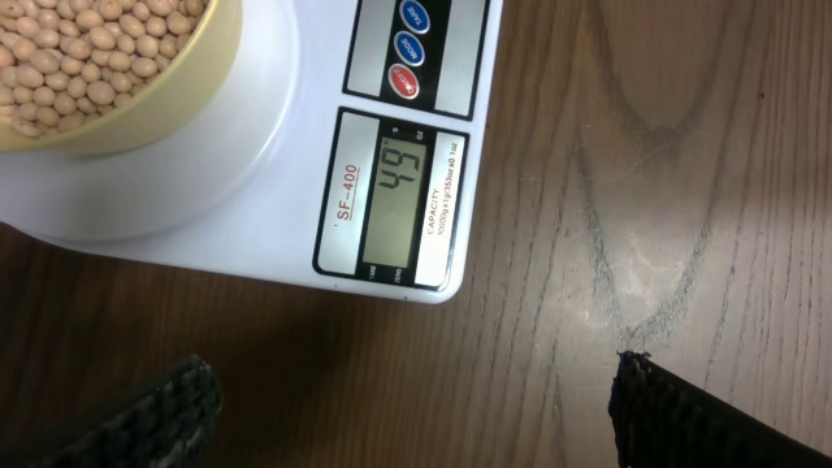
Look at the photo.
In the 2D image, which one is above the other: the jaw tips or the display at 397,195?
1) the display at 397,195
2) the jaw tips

1

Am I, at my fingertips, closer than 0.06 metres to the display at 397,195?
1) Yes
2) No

2

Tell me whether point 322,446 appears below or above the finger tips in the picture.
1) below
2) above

1

